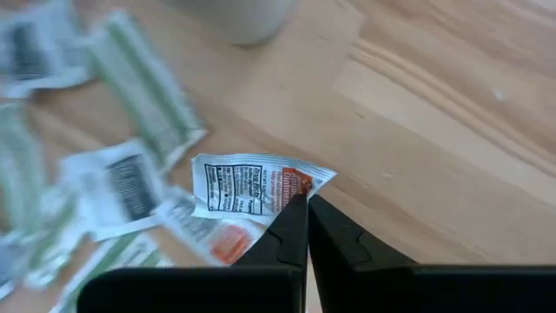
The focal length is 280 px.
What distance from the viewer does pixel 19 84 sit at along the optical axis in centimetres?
16.4

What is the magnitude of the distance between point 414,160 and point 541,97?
0.063m

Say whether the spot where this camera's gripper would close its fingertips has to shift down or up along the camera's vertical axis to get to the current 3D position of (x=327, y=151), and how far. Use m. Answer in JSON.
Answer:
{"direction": "up", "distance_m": 0.021}

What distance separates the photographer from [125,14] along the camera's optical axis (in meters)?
0.152

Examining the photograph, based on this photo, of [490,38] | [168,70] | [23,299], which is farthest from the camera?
[23,299]

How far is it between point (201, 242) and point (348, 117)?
0.350ft

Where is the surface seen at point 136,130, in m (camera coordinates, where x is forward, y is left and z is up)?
(0.159, 0.084, 0.015)

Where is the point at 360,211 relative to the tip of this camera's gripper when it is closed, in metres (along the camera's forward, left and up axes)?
(0.039, -0.029, -0.011)

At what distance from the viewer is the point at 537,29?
128mm

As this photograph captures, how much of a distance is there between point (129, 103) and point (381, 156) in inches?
5.55

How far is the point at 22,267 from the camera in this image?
176mm

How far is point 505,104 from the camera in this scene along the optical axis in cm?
13.3

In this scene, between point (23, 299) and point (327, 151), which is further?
point (23, 299)

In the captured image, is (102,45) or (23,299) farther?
(23,299)

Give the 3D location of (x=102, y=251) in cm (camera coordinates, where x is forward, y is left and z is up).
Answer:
(16.8, 11.0, -5.8)

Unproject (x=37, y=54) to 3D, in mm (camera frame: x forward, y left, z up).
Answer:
(160, 142, 59)

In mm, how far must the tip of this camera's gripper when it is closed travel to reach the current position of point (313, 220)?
24

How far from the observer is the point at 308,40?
14.1 centimetres

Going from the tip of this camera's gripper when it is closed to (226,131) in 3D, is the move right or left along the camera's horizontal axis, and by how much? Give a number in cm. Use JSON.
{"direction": "left", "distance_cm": 4.2}

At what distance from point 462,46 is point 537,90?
0.040 metres

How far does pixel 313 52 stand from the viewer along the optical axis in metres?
0.141

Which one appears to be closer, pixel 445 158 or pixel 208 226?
pixel 445 158

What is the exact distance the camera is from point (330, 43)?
0.458ft

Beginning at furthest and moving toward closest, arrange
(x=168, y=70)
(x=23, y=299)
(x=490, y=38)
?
1. (x=23, y=299)
2. (x=168, y=70)
3. (x=490, y=38)

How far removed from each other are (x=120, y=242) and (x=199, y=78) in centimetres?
10.7

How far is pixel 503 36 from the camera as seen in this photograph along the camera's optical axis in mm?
129

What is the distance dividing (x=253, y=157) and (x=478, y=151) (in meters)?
0.112
